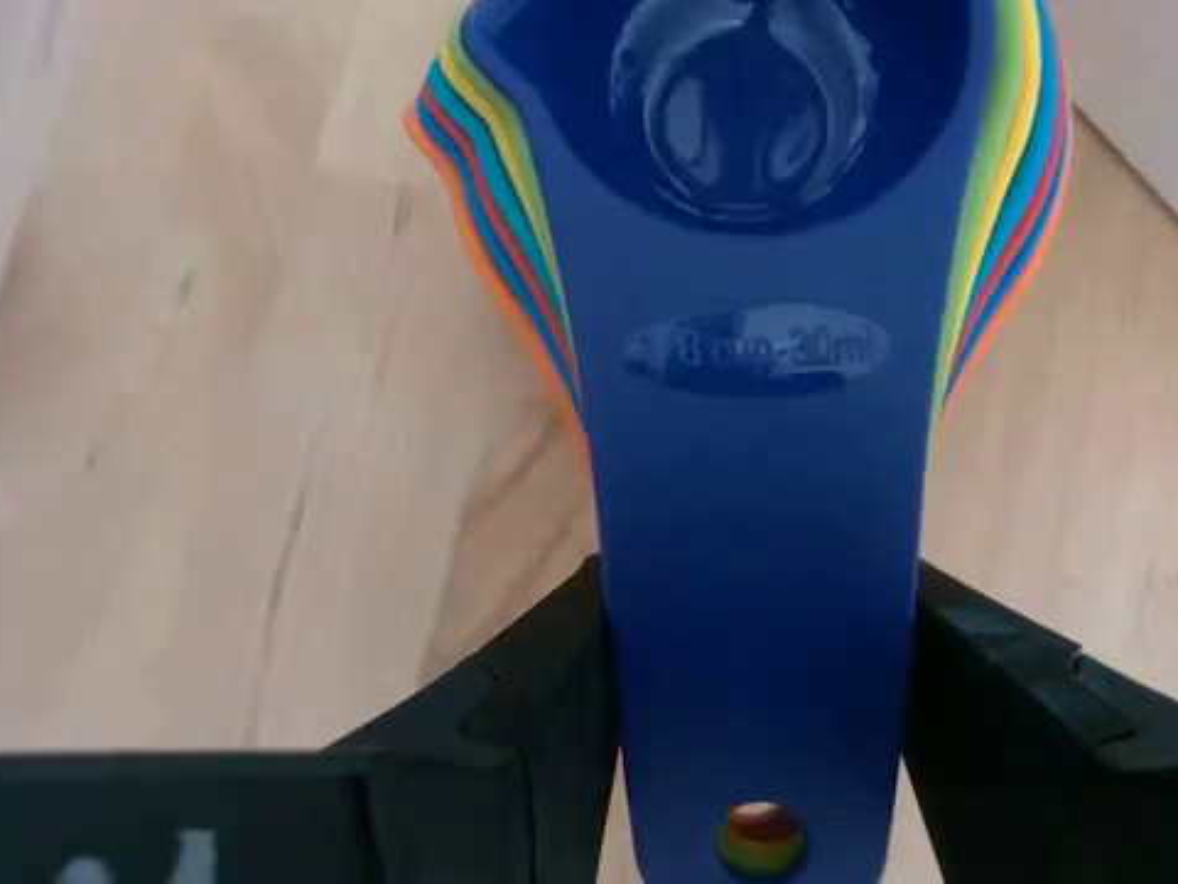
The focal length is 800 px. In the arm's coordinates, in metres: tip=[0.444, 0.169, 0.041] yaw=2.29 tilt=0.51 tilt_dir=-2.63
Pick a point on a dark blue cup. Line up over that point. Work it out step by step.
Dark blue cup: pixel (749, 148)
Going straight down, the gripper lands at: (763, 582)
Error right in the image: about -0.009 m
Error up in the image: about 0.043 m
Image right, in the arm's axes = (cos(yaw), sin(yaw)) = (cos(2.29), sin(2.29)) = (-0.659, 0.752)
Image up, in the arm's axes = (-sin(yaw), cos(yaw)) = (-0.752, -0.659)
Move = error right * image right + error up * image up = -0.009 * (-0.659, 0.752) + 0.043 * (-0.752, -0.659) = (-0.026, -0.035) m
Goal = tip + move = (0.444, 0.169) + (-0.026, -0.035) = (0.418, 0.134) m
Length of the move = sqrt((-0.026)^2 + (-0.035)^2) = 0.044 m
Lined up already (within 0.02 m)? 0.044 >= 0.02, so no
